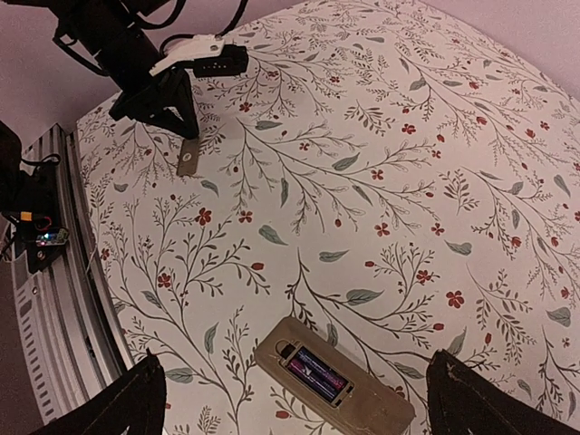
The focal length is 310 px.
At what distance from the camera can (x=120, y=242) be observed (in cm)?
31.1

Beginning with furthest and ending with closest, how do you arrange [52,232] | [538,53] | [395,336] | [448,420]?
[538,53]
[52,232]
[395,336]
[448,420]

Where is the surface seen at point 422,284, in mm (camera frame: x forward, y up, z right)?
(248, -60, 114)

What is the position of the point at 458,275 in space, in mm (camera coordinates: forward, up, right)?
(245, -54, 149)

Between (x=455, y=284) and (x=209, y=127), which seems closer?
(x=455, y=284)

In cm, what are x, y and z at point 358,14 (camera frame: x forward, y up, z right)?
(48.1, 37.1, 12.4)

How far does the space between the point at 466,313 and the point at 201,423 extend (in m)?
0.246

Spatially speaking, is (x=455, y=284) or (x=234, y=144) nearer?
(x=455, y=284)

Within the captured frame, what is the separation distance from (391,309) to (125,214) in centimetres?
30.4

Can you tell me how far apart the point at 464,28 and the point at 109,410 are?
25.96 inches

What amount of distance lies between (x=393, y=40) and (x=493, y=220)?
13.12 inches

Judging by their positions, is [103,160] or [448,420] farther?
[103,160]

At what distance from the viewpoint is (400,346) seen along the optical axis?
22.6 cm

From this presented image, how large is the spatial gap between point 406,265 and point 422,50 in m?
0.353

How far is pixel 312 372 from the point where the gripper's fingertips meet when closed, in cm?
13.4

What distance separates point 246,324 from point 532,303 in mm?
266

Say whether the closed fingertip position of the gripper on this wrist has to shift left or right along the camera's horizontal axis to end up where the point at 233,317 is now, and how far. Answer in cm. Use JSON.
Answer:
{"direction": "left", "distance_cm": 5.2}

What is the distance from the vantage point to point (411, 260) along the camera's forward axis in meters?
0.260

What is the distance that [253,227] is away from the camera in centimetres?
29.8

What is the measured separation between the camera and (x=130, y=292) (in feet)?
0.921

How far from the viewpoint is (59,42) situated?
0.220 meters

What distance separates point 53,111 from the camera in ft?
1.462

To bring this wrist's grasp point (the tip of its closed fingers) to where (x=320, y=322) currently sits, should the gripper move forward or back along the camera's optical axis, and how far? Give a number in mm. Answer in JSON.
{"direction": "forward", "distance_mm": 153}

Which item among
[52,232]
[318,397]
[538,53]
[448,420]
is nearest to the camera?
[448,420]

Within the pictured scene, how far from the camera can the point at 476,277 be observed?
24.1 centimetres

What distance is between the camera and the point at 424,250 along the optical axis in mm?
262

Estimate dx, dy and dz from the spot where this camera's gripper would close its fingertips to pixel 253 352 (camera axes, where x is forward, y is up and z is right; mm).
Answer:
(147, -63, -33)
